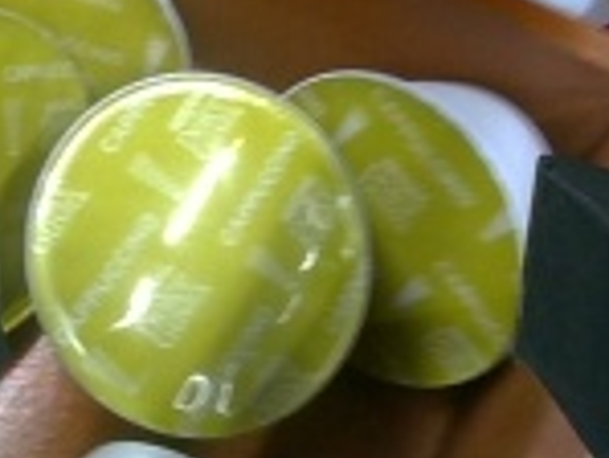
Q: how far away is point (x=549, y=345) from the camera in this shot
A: It's 89 mm away.
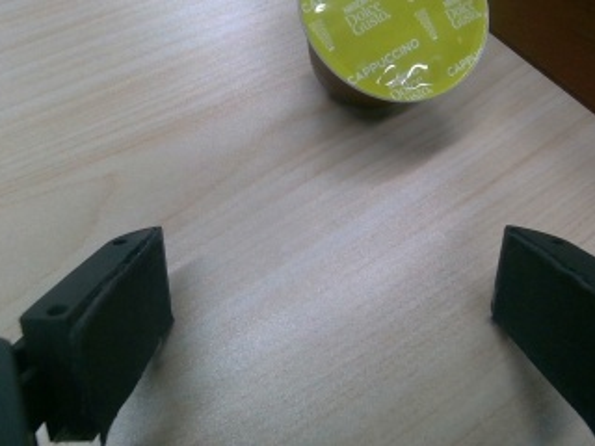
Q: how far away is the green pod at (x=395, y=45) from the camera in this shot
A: It's 109 mm away.
